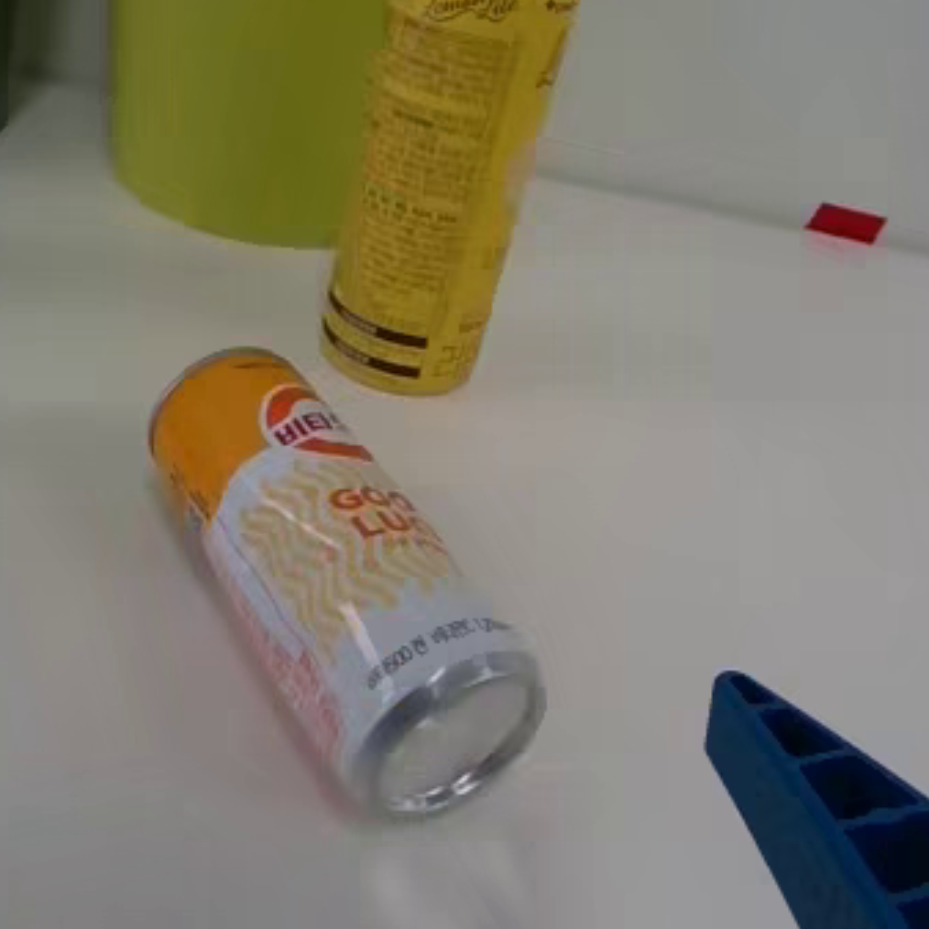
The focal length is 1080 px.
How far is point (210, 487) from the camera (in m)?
0.29
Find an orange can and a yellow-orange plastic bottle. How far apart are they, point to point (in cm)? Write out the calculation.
Orange can: pixel (369, 630), depth ≈ 23.9 cm
Yellow-orange plastic bottle: pixel (482, 6), depth ≈ 33.8 cm
Offset across the image ≈ 18.0 cm
Depth offset = 33.8 − 23.9 = 9.9 cm
Distance = √(offset across the image² + depth offset²) = √(18.0² + 9.9²) = 20.5 cm
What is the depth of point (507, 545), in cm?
35.2
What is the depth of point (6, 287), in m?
0.43
